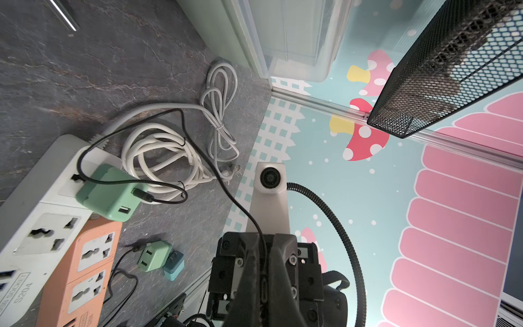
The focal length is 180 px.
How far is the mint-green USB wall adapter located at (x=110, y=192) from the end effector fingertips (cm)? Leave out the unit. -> 16.7
